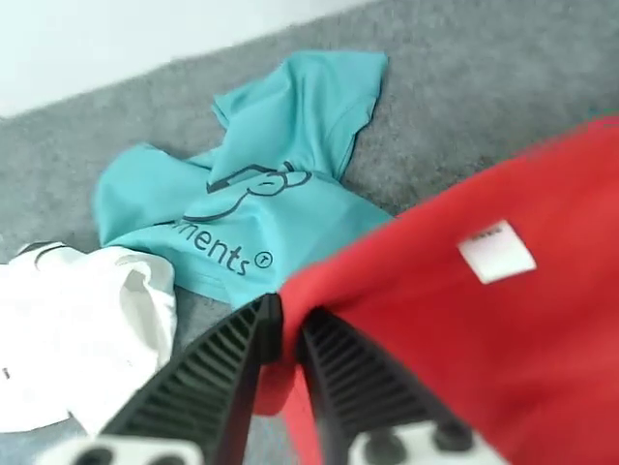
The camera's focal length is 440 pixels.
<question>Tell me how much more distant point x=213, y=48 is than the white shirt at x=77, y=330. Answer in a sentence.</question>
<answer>The extra depth of point x=213, y=48 over the white shirt at x=77, y=330 is 99 millimetres.</answer>
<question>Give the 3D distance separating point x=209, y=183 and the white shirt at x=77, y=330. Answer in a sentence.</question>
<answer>From point x=209, y=183 to the white shirt at x=77, y=330 it is 134 millimetres.</answer>
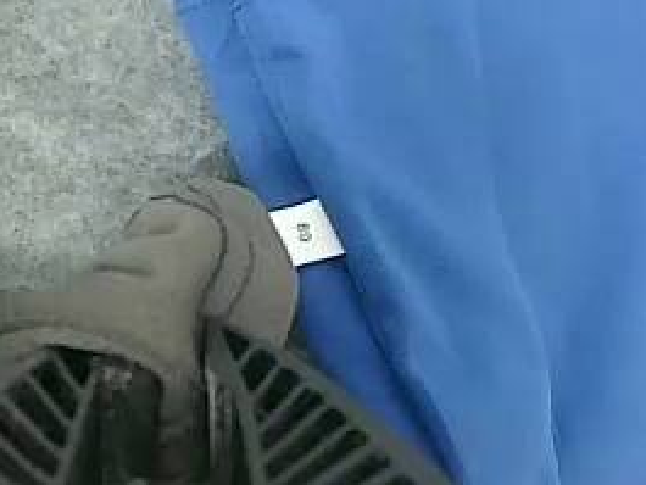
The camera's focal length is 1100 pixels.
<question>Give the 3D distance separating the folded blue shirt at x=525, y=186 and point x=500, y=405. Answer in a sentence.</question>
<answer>From the folded blue shirt at x=525, y=186 to point x=500, y=405 it is 56 millimetres.</answer>
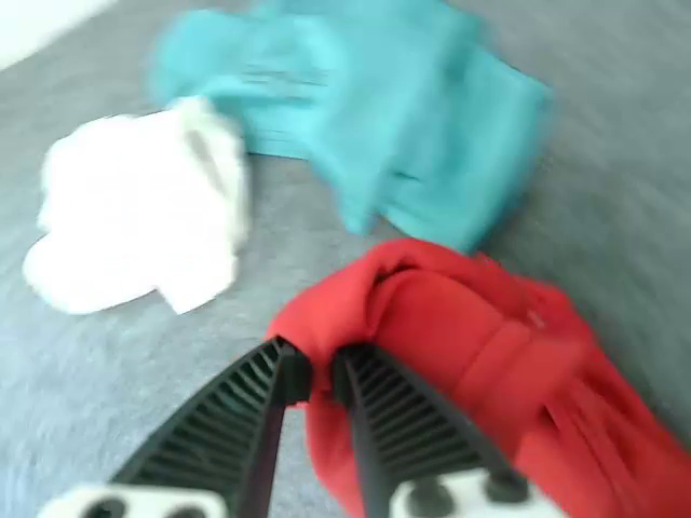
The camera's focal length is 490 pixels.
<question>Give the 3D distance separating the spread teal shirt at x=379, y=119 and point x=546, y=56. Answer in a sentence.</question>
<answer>From the spread teal shirt at x=379, y=119 to point x=546, y=56 it is 107 millimetres.</answer>
